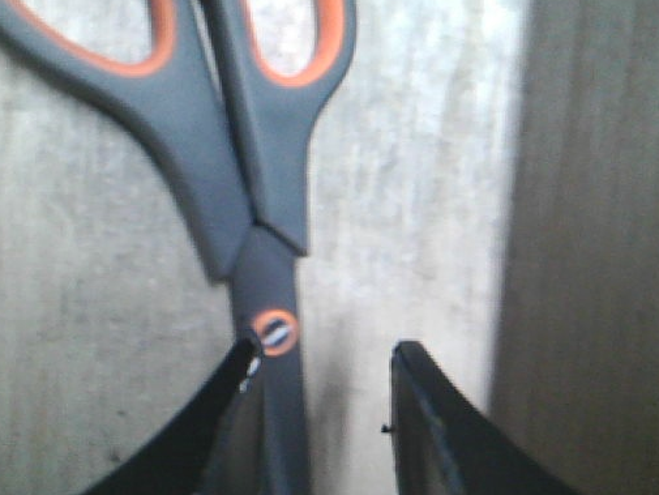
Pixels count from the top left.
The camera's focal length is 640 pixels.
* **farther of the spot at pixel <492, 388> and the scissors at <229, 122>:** the spot at pixel <492, 388>
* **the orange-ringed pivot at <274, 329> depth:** 15cm
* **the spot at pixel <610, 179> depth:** 19cm
